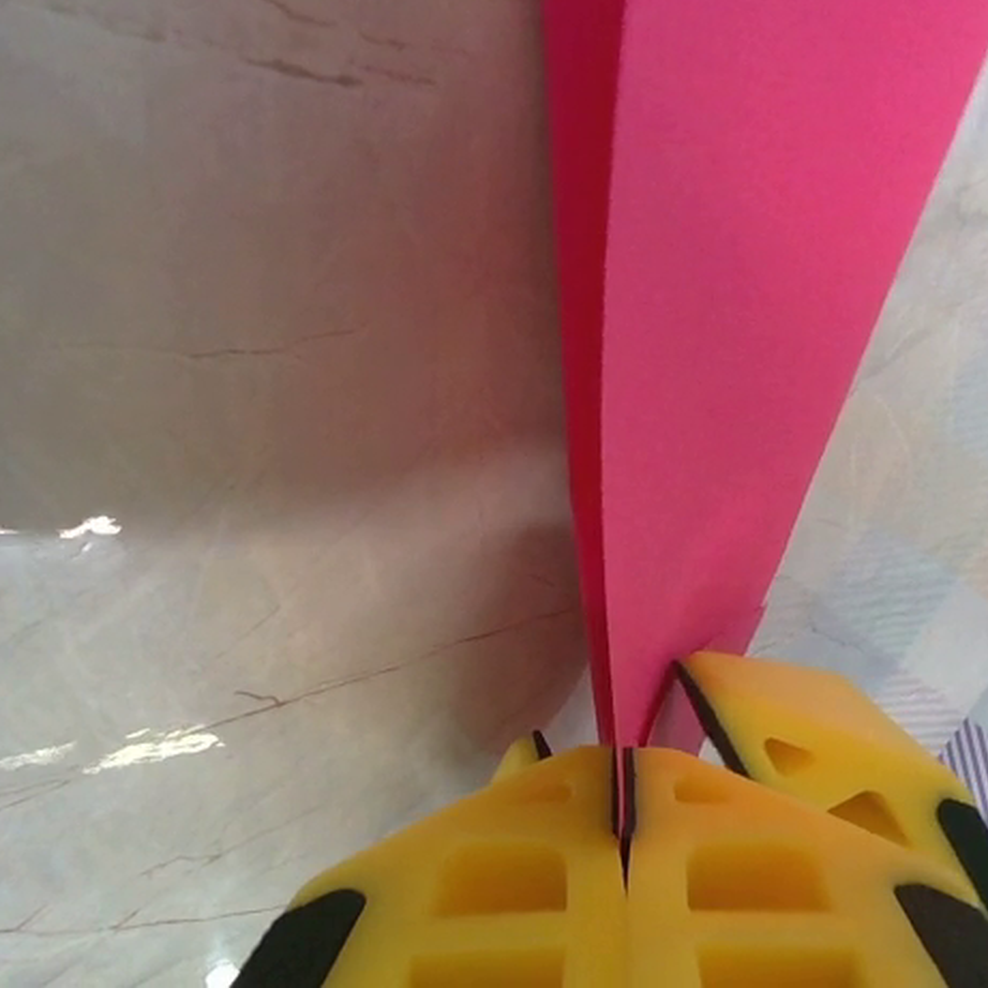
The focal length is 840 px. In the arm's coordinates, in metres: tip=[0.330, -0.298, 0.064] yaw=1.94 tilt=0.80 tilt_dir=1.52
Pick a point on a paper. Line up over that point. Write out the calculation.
Paper: at (785, 97)
Going straight down, the gripper lands at: (401, 572)
Offset right in the picture ≈ 0.063 m
Offset up in the picture ≈ 0.051 m
Picture right, in the arm's axes = (cos(yaw), sin(yaw)) = (cos(1.94), sin(1.94)) = (-0.361, 0.933)
Picture up, in the arm's axes = (-sin(yaw), cos(yaw)) = (-0.933, -0.361)
Move = offset right * picture right + offset up * picture up = 0.063 * (-0.361, 0.933) + 0.051 * (-0.933, -0.361) = (-0.070, 0.040) m
Target = tip + move = (0.330, -0.298) + (-0.070, 0.040) = (0.260, -0.258) m
Distance to move = sqrt((-0.070)^2 + 0.040^2) = 0.081 m
Already lined up (within 0.02 m)? 0.081 >= 0.02, so no
